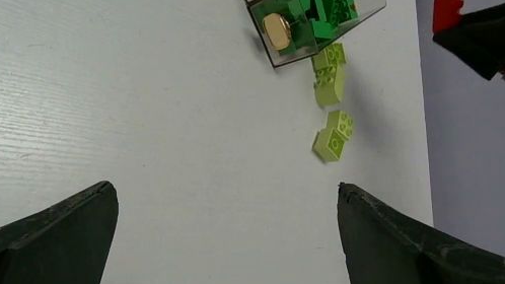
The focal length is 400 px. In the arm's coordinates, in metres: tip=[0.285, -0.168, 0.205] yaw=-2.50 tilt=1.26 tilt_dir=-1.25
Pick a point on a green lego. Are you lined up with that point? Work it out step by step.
Green lego: at (330, 143)
Spot straight below the gripper: (43, 214)
Error right in the image ≈ 0.322 m
Error up in the image ≈ 0.105 m
Image right, in the arm's axes = (cos(yaw), sin(yaw)) = (cos(-2.50), sin(-2.50)) = (-0.801, -0.598)
Image up, in the arm's axes = (-sin(yaw), cos(yaw)) = (0.598, -0.801)
Move = error right × image right + error up × image up = 0.322 × (-0.801, -0.598) + 0.105 × (0.598, -0.801) = (-0.195, -0.277) m
Goal = tip + move = (0.285, -0.168) + (-0.195, -0.277) = (0.090, -0.445) m
Distance to move = √((-0.195)² + (-0.277)²) = 0.339 m
Lined up (within 0.02 m)? 0.339 ≥ 0.02, so no
